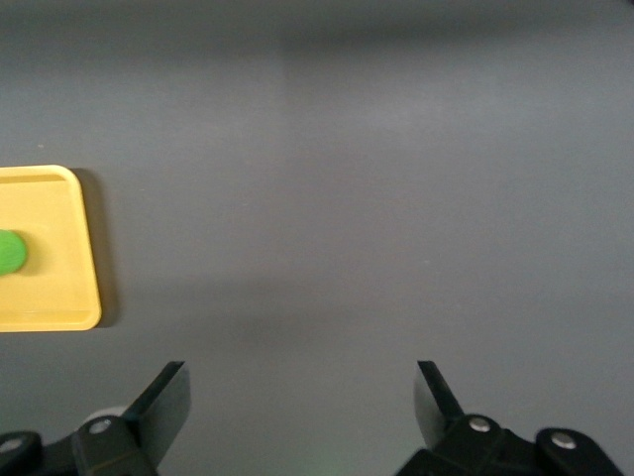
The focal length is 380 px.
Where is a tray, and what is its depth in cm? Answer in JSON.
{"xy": [69, 297], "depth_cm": 63.9}
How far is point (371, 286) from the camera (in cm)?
59.8
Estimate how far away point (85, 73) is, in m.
0.569
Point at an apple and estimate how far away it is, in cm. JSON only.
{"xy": [10, 251], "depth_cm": 59.6}
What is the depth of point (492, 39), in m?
0.521
